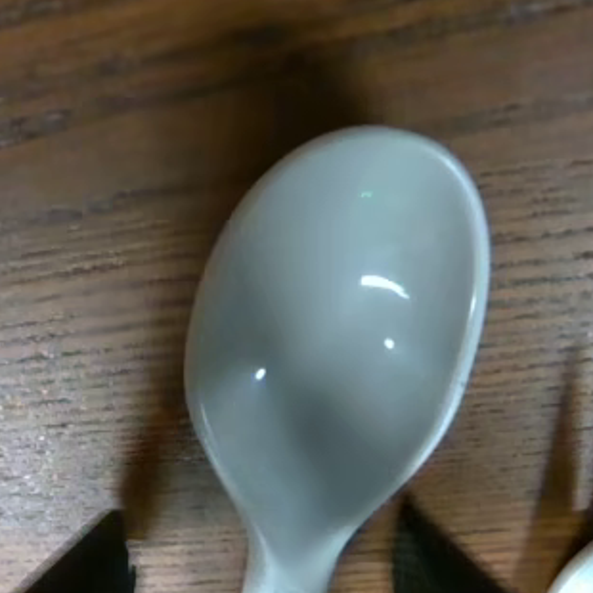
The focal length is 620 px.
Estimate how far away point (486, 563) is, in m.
0.099
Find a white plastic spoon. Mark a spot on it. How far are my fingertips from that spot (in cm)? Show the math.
Where the fingertips would meet: pixel (262, 540), depth ≈ 9.5 cm
White plastic spoon: pixel (335, 326), depth ≈ 7.1 cm
Ahead = object depth - fingertip depth = 7.1 - 9.5 = -2.4 cm
Right of the fingertips ≈ 0.9 cm
Down from the fingertips ≈ -3.3 cm
Total distance = sqrt(ahead^2 + right^2 + down^2) = sqrt((-2.4)^2 + 0.9^2 + (-3.3)^2) = 4.2 cm
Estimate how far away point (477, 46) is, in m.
0.063
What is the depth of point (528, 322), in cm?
7.8
